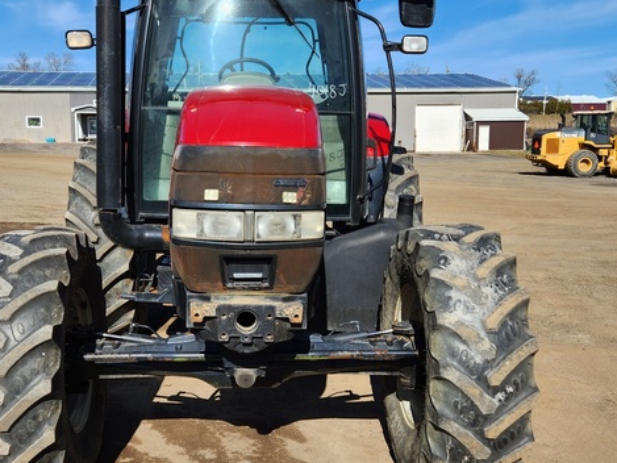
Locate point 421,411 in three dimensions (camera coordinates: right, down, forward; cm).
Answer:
(55, 87, 350)

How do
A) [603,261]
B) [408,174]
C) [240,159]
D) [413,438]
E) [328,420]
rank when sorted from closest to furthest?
[240,159] → [413,438] → [328,420] → [408,174] → [603,261]

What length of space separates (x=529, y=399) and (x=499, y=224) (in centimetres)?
1100

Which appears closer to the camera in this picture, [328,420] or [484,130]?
[328,420]

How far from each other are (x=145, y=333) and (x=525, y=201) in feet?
51.2

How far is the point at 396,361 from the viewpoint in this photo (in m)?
3.25

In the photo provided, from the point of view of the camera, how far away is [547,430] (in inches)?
165

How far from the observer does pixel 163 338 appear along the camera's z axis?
324 cm

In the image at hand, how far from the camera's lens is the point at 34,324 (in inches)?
113

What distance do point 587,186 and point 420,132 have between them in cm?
2198

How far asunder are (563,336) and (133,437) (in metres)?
3.82

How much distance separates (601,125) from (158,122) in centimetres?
2747

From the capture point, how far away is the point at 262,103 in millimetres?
3100

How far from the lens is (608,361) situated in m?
5.50

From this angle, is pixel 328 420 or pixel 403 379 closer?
pixel 403 379

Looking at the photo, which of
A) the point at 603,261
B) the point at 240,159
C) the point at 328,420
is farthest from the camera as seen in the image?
the point at 603,261

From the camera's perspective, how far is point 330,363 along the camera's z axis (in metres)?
3.22

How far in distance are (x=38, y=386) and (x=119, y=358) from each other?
1.22 ft

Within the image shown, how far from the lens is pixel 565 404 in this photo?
15.1 ft

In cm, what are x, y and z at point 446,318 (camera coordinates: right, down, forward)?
(57, 36, 299)

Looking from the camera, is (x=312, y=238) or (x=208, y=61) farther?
(x=208, y=61)

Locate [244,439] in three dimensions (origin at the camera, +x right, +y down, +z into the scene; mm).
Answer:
(-365, 1174, 3986)

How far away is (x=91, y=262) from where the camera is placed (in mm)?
3492
